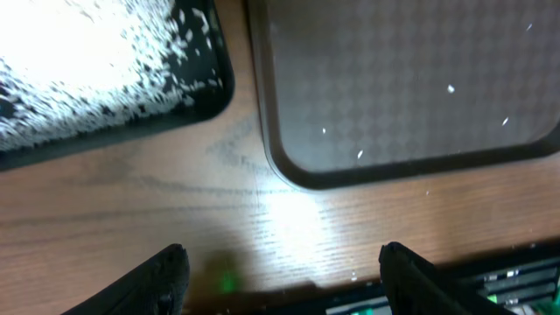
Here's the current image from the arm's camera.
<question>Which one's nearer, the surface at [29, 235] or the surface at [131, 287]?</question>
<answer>surface at [131, 287]</answer>
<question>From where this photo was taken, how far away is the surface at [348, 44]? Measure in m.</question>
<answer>0.217</answer>
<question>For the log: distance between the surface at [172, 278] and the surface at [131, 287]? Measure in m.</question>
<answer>0.025</answer>
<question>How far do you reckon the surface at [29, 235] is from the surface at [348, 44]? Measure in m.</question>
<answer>0.300</answer>
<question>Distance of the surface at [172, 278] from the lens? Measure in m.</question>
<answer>0.093</answer>
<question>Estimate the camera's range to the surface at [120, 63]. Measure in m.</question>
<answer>0.199</answer>
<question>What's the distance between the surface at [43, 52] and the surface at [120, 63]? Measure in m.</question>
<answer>0.049</answer>
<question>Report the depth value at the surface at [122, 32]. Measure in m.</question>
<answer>0.194</answer>
